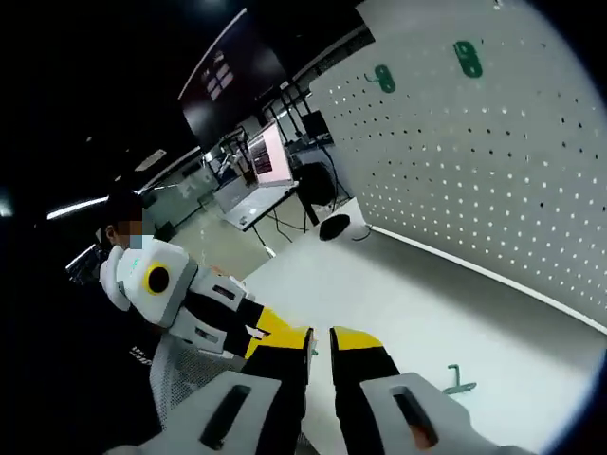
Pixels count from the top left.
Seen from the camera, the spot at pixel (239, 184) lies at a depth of 4.12 m.
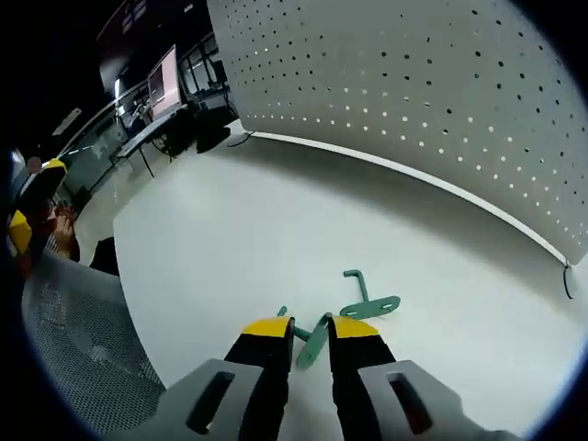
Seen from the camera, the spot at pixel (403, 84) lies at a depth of 0.15 m.
